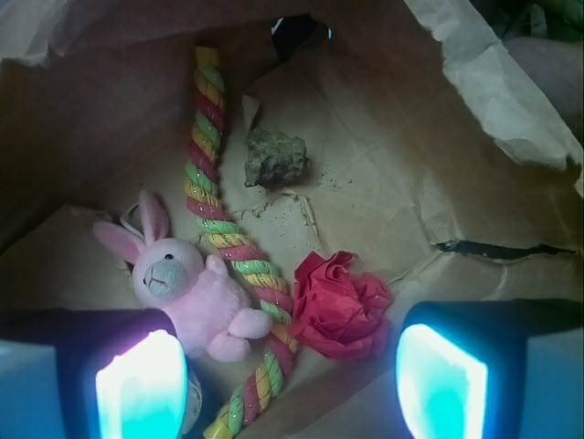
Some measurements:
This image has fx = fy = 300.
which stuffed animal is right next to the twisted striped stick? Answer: bunny
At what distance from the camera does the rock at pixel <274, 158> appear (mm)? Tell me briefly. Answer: It's roughly 165 millimeters from the lens.
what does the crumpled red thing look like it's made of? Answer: paper
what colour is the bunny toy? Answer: light pink
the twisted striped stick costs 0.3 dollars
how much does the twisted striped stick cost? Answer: it costs 0.3 dollars.
